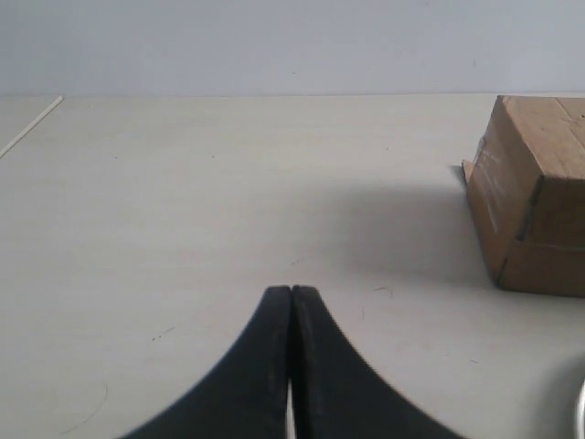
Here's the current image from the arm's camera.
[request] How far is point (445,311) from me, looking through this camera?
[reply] about 32.7 centimeters
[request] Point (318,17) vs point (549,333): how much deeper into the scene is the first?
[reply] about 28.4 centimeters
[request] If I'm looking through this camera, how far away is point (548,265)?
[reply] about 32.0 centimeters
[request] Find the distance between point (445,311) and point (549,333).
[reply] about 6.8 centimeters
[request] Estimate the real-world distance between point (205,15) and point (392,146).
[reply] about 30.0 centimeters
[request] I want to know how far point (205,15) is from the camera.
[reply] about 59.4 centimeters
